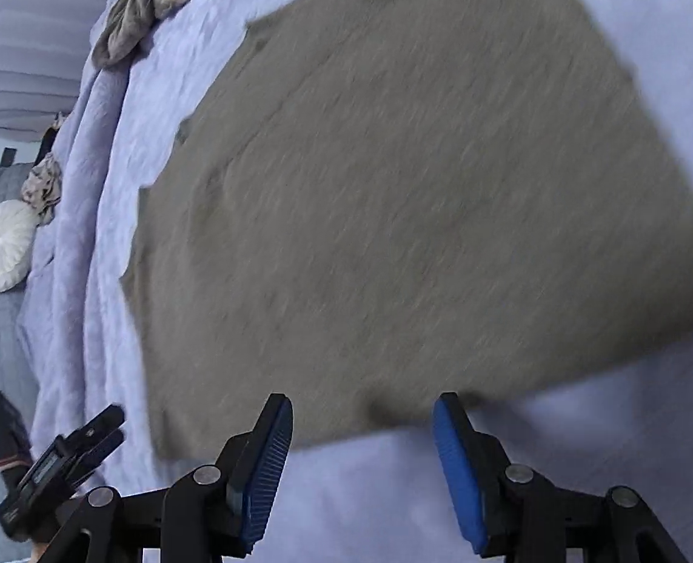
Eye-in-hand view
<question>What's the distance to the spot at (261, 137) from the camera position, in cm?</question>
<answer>22.5cm.</answer>
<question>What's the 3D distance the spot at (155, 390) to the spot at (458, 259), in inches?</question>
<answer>roughly 12.9in</answer>
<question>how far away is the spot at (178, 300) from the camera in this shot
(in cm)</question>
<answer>Its depth is about 29.3cm.</answer>
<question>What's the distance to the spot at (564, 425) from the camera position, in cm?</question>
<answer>It's 11.6cm away.</answer>
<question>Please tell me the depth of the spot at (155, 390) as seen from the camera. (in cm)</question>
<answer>The spot at (155, 390) sits about 33.0cm away.</answer>
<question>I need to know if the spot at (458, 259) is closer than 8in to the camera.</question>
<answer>Yep.</answer>
